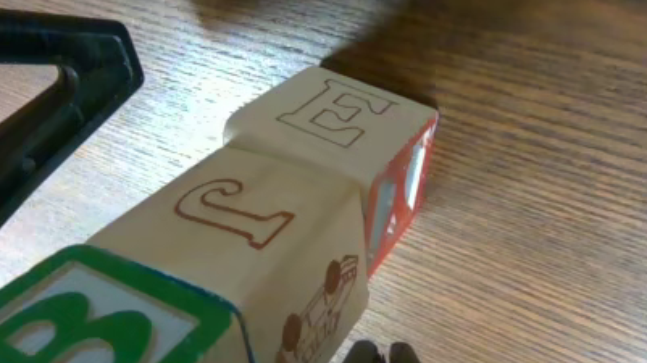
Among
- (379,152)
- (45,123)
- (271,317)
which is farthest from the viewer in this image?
(45,123)

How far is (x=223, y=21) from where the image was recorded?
0.126 meters

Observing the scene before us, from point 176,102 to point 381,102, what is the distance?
0.231 ft

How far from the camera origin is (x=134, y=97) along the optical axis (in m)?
0.161

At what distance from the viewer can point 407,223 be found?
0.117m

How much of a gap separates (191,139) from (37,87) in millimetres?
70

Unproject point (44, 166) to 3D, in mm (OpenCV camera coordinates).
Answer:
(-58, -3, 116)

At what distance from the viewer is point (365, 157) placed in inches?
3.55

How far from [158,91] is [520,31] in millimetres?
103

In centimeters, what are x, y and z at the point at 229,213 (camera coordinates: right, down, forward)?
(-1.3, 0.5, 7.7)

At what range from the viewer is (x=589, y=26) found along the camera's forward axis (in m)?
0.081

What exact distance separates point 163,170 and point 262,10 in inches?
2.96

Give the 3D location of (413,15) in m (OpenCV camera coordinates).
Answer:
(0.017, -0.032, 0.098)

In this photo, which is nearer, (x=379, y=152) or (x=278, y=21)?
(x=379, y=152)

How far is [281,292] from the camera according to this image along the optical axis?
0.072 metres

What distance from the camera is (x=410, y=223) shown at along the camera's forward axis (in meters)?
0.120

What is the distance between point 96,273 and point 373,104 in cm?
5.9

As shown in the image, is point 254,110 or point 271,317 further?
point 254,110

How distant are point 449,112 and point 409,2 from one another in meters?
0.023

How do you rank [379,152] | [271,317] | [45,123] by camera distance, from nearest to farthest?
[271,317], [379,152], [45,123]

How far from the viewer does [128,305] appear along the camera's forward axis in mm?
64

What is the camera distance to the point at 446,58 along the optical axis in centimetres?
9.9

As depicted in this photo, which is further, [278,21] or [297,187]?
[278,21]
